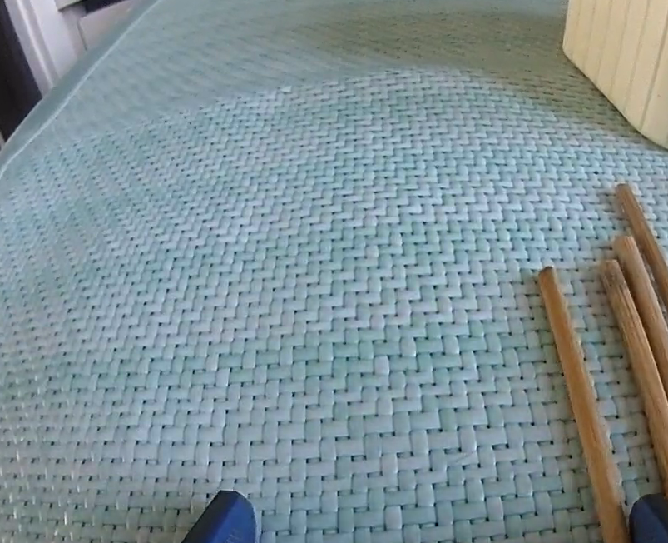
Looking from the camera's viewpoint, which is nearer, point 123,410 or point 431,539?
point 431,539

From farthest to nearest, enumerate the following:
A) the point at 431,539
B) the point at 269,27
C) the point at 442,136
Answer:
1. the point at 269,27
2. the point at 442,136
3. the point at 431,539

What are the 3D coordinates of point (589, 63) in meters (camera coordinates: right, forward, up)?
(0.123, 0.227, 0.113)

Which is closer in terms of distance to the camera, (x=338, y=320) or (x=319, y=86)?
(x=338, y=320)

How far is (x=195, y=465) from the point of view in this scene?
0.13 metres

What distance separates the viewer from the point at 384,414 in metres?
0.13

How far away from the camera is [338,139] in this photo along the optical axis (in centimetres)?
21.8

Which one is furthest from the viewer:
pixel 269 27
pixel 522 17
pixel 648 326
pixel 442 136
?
pixel 269 27

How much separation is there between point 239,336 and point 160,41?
31.6 cm

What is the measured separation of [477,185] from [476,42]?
0.14m

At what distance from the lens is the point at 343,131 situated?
22.2 centimetres

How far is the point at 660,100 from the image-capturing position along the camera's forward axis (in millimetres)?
177

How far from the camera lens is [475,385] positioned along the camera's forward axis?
0.423 feet

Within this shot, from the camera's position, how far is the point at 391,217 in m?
0.18

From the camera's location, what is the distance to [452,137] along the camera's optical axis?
0.679 feet

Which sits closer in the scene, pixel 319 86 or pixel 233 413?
pixel 233 413

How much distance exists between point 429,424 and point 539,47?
0.24m

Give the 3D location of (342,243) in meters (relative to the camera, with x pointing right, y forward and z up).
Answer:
(0.003, 0.172, 0.009)

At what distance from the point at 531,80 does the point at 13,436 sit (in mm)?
269

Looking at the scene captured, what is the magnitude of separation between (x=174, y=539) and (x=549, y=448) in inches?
3.89

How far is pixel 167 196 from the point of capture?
211 millimetres

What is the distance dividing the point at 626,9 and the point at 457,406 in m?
0.19

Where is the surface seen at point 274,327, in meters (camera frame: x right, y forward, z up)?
(-0.018, 0.154, -0.016)
